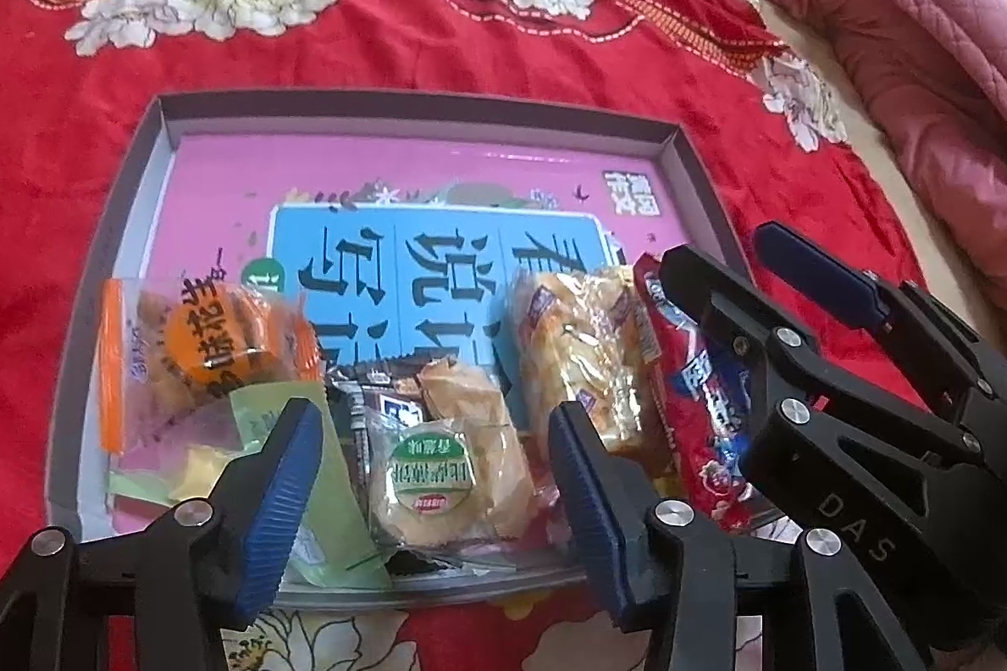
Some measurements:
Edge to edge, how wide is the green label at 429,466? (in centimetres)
2.4
